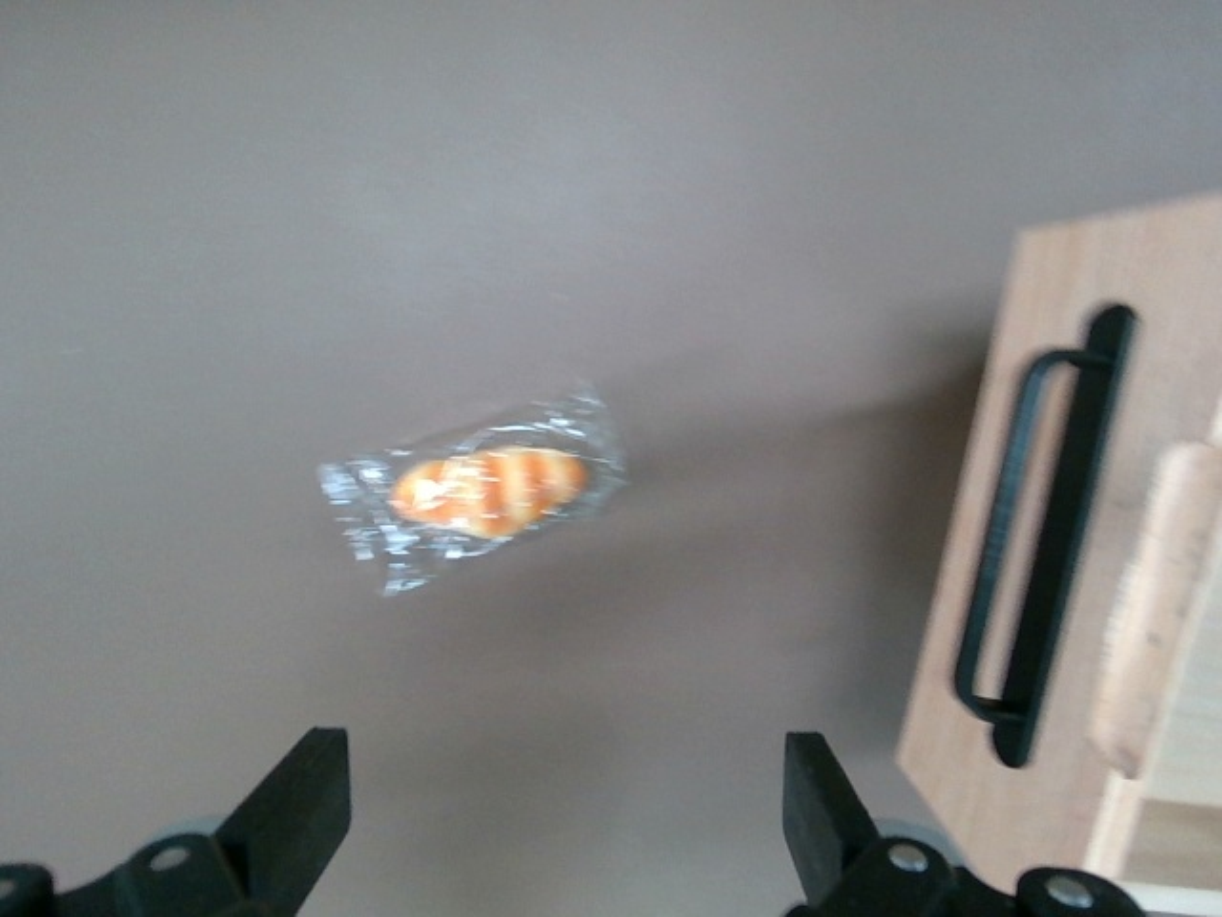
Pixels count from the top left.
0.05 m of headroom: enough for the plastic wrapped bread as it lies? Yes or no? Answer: Yes.
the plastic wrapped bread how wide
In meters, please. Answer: The plastic wrapped bread measures 0.087 m across.
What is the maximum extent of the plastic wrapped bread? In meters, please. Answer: The physical length of the plastic wrapped bread comes to roughly 0.204 m.
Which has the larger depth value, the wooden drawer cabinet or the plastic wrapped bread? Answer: Of the wooden drawer cabinet and the plastic wrapped bread, the one farther from the camera is the plastic wrapped bread.
